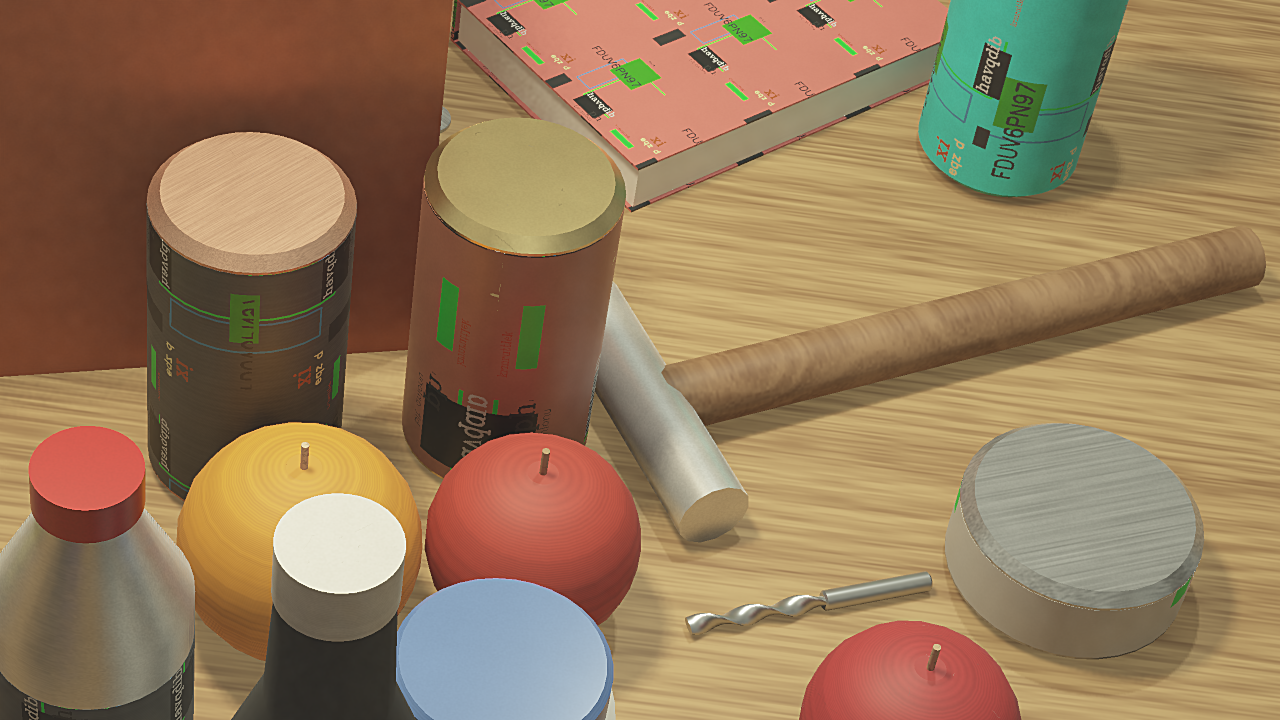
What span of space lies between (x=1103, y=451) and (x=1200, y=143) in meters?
0.234

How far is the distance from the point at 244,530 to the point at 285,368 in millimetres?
62

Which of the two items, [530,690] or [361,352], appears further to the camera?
[361,352]

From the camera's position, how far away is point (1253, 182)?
111.4 centimetres

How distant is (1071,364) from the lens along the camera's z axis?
1.023m

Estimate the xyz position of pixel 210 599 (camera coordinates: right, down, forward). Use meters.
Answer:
(-0.134, 0.075, 0.839)

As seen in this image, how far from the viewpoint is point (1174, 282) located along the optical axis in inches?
40.66

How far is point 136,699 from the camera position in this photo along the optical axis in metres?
0.737

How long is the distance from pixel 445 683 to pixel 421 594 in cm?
17.5

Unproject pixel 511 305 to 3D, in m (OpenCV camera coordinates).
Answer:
(-0.041, -0.018, 0.870)

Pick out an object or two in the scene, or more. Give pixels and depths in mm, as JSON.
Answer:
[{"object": "can", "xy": [244, 296], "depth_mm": 840}]

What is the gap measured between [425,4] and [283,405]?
13.8 cm

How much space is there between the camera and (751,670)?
899 millimetres

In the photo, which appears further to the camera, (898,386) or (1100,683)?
(898,386)

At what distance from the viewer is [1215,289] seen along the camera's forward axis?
1.044 meters

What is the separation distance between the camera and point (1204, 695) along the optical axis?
3.004ft

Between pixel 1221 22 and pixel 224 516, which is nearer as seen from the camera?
pixel 224 516

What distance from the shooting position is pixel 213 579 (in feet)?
2.741
